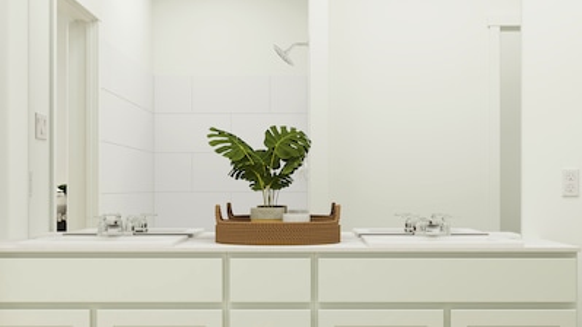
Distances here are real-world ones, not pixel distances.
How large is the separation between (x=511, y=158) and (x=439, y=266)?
61 cm

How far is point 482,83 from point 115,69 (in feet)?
4.20

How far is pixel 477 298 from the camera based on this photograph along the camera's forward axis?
2271mm

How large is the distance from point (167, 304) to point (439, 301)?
81cm

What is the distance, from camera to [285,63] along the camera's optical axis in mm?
2727

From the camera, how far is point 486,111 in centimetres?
270

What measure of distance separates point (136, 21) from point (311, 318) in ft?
4.01

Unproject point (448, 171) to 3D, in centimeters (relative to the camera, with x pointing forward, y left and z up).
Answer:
(269, -55, -3)

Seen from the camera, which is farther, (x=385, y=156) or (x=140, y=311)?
(x=385, y=156)

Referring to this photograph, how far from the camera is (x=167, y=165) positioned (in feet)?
9.01

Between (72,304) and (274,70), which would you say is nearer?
(72,304)

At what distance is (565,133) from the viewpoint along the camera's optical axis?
2685mm

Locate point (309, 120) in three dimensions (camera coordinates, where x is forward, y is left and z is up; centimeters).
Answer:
(272, -7, 15)

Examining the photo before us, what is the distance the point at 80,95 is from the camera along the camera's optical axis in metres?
2.76

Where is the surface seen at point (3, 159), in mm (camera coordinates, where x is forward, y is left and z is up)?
(2623, 967, 12)

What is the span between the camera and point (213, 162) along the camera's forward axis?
274 cm

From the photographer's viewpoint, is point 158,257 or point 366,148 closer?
point 158,257

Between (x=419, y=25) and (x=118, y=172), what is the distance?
3.85 ft

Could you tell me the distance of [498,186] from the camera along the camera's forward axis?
2687 mm

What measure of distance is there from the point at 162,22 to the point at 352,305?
3.97 feet

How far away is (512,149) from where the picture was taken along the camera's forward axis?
269 cm
